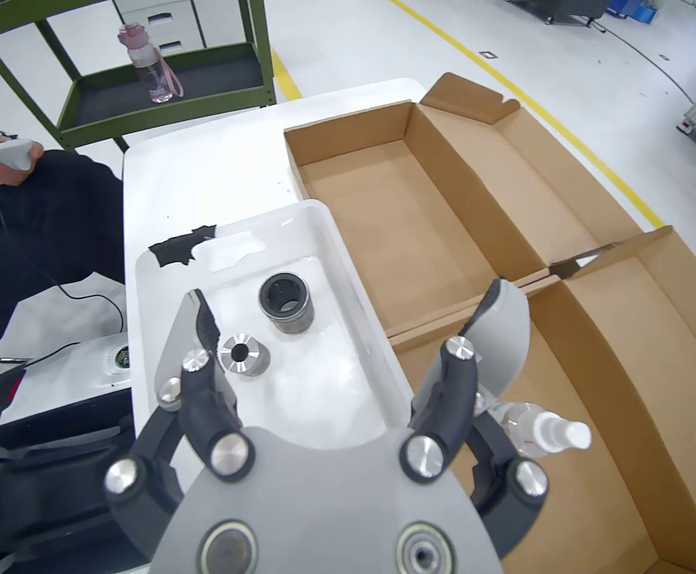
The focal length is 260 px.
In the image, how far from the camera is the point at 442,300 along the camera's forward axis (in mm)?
323

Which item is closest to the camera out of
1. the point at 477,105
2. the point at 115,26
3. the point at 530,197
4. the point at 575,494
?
the point at 575,494

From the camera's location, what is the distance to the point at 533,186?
40.2 cm

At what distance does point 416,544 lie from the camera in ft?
0.145

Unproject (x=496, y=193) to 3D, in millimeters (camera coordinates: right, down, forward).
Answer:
(192, -102, 318)

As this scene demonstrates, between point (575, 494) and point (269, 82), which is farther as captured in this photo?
point (269, 82)

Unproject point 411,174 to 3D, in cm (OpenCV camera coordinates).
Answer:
(11.0, -16.0, 41.3)

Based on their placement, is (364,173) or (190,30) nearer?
(364,173)

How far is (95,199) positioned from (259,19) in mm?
590

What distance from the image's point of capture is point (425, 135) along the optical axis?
393 millimetres

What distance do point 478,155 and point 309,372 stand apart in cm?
37.1

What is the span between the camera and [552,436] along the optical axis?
158 millimetres

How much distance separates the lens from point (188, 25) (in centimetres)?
124.1

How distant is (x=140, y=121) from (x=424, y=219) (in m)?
0.867

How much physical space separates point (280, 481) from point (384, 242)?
12.87 inches

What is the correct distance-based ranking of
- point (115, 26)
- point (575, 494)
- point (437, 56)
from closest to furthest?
point (575, 494) < point (437, 56) < point (115, 26)

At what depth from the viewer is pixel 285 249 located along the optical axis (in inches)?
12.52

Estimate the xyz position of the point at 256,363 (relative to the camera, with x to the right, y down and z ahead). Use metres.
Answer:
(-0.086, 0.088, 0.257)

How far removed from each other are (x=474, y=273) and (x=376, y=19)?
2.594m

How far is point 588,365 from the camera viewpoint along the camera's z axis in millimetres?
258

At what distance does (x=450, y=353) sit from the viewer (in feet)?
0.282

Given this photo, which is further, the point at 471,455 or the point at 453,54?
the point at 453,54

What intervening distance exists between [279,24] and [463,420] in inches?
107.70
